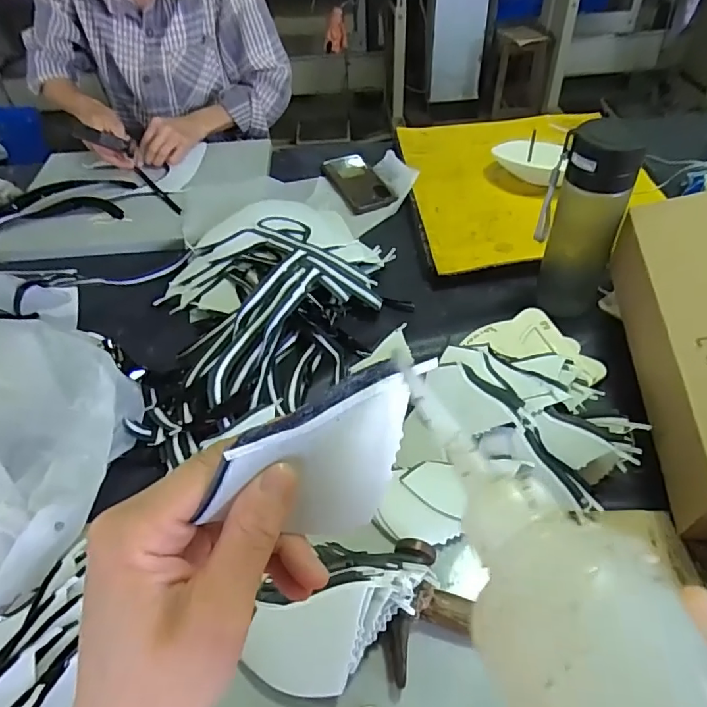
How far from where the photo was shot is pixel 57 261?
2.459 ft

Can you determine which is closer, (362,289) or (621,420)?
(621,420)

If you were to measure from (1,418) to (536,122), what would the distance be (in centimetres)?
92.7

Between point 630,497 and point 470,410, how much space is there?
162mm

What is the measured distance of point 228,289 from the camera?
0.67 meters

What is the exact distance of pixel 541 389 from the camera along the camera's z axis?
0.46 meters

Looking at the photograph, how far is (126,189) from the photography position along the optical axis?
82.6 centimetres

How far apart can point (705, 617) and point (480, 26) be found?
2878 mm

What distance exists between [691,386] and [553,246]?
23.3 cm

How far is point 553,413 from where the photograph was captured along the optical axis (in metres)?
0.45

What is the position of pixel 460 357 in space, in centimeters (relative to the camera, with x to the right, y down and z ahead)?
(10.5, 0.4, 50.1)

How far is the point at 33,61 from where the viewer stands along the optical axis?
932mm

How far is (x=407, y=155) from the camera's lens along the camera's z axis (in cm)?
87.5

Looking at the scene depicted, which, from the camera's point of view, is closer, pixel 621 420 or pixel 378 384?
pixel 378 384

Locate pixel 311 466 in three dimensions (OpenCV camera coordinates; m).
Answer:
(-0.016, 0.044, 0.202)

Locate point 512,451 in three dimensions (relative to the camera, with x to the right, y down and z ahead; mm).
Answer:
(137, 85, 443)

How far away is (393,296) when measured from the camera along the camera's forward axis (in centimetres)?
66.0

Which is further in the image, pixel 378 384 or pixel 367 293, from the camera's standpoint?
pixel 367 293

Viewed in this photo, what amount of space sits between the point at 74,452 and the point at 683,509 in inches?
19.55

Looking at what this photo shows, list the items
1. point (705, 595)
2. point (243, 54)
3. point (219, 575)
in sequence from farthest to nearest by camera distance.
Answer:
point (243, 54), point (219, 575), point (705, 595)

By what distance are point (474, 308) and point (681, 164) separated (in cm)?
43.1

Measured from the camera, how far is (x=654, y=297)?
0.47m

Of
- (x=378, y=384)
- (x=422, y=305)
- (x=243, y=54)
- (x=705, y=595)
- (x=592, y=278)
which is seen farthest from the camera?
(x=243, y=54)
